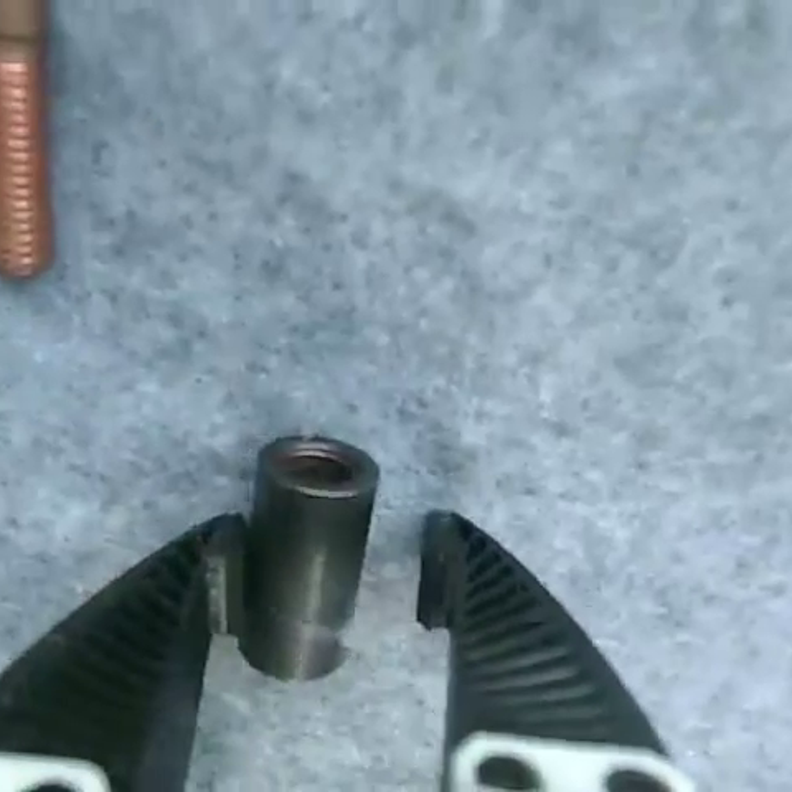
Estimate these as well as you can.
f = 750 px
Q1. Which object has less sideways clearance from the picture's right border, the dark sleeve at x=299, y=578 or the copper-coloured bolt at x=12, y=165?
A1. the dark sleeve

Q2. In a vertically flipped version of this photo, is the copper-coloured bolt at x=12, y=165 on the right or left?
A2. left

